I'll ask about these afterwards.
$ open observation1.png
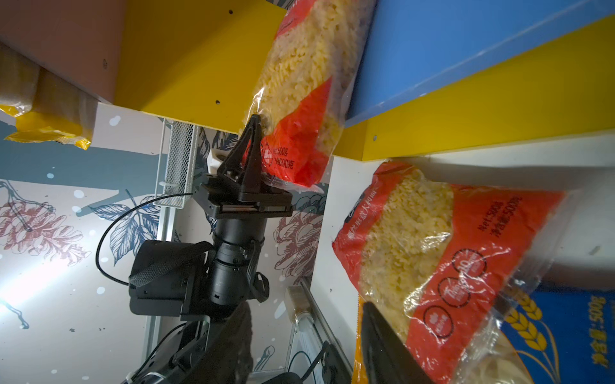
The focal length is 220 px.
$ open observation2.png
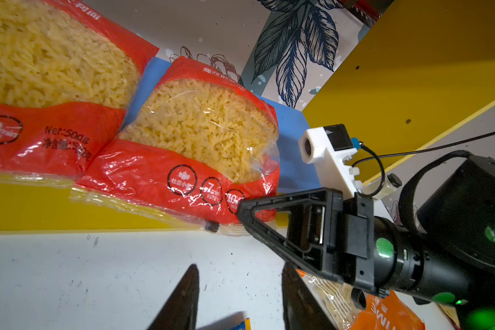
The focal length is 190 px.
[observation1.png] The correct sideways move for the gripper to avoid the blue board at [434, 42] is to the left.
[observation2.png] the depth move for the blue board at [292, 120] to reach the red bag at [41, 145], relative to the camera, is closer
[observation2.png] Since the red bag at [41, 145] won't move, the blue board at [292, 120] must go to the left in the image to meet it.
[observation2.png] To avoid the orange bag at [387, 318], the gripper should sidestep left.
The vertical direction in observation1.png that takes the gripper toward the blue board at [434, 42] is up.
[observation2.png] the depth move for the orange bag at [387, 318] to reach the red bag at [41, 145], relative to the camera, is closer
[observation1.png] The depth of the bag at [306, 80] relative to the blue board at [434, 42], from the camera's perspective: farther.
